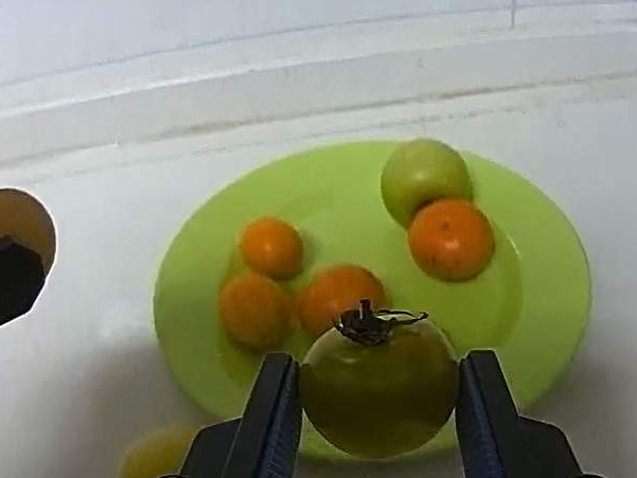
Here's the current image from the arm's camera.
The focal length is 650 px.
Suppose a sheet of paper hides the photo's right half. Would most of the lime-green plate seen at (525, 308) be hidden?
yes
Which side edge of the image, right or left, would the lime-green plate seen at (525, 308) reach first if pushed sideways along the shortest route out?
right
